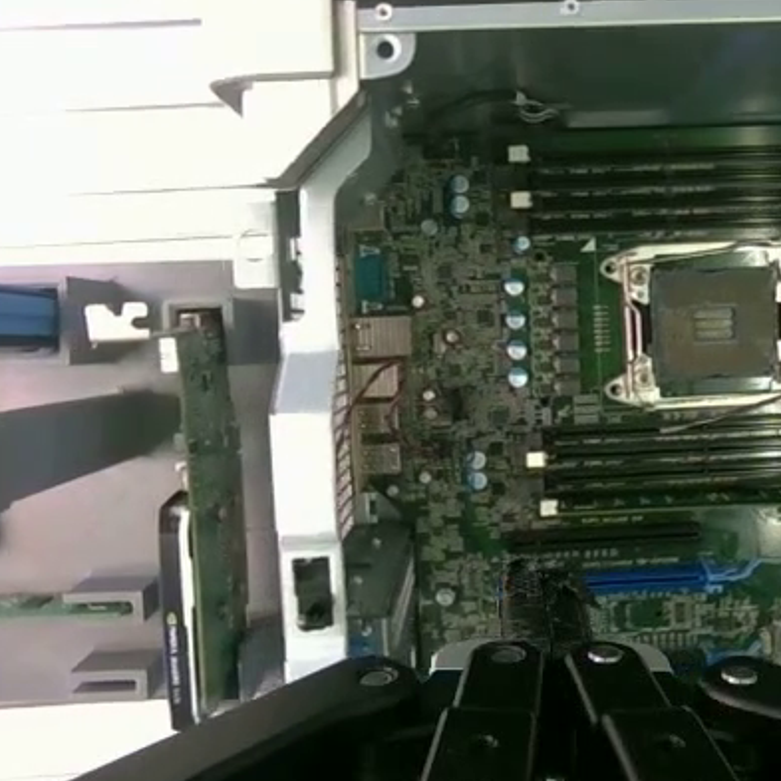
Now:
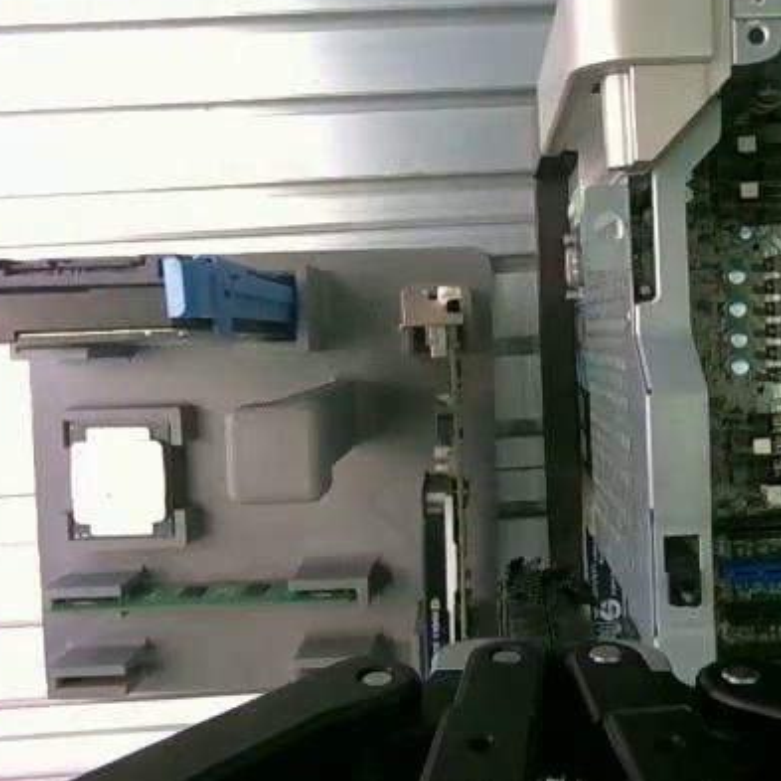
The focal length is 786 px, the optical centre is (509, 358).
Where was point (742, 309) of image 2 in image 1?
[520, 320]
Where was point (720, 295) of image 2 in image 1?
[502, 306]
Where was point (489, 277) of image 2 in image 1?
hidden
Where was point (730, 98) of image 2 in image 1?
[485, 108]
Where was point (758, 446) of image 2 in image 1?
[531, 459]
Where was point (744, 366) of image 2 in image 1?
[522, 378]
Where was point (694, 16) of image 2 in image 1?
[314, 32]
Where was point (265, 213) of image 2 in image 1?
[51, 224]
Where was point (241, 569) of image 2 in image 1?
[28, 581]
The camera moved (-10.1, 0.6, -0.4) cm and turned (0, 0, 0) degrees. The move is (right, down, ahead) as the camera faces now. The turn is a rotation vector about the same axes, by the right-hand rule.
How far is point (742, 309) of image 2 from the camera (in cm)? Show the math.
Match in image 1: (520, 320)
Lens distortion: small
Corrected for the turn = (520, 320) rotated by (0, 0, 0) degrees = (520, 320)
Shift in x = 520 - 742 = -222 px
Pixels from centre = 520 - 509 = 11 px
Depth = (focal length * move right - pixels from centre * move ahead) / shift = (786 * (-10.1) - 11 * (-0.4)) / (-222) = (-7938.6 - (-4.4)) / (-222) = -7934.2 / (-222) = 35.7 cm
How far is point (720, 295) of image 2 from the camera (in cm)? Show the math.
Match in image 1: (502, 306)
Lens distortion: small
Corrected for the turn = (502, 306) rotated by (0, 0, 0) degrees = (502, 306)
Shift in x = 502 - 720 = -218 px
Pixels from centre = 502 - 509 = -7 px
Depth = (focal length * move right - pixels from centre * move ahead) / shift = (786 * (-10.1) - (-7) * (-0.4)) / (-218) = (-7938.6 - 2.8) / (-218) = -7941.4 / (-218) = 36.4 cm
